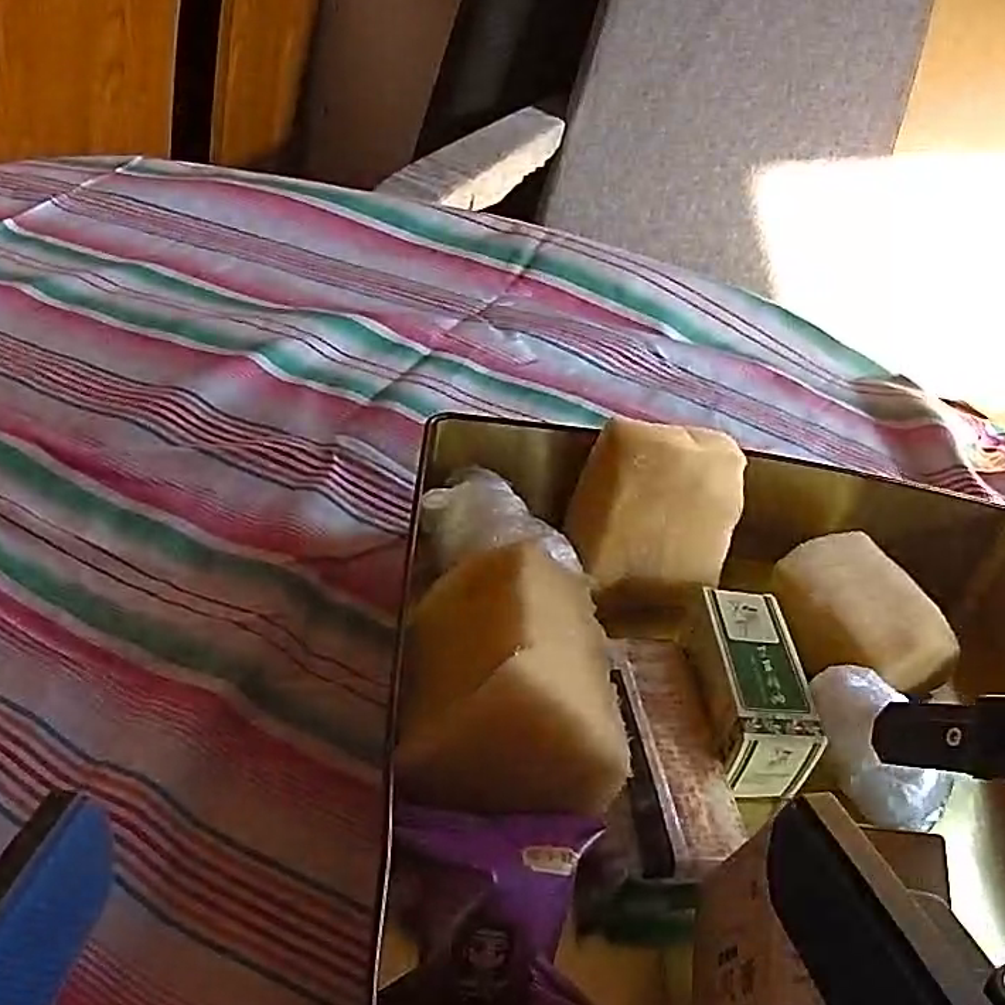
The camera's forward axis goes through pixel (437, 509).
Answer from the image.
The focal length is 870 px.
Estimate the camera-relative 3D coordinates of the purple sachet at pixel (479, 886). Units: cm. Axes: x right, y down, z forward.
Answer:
(1.0, 7.9, 19.4)
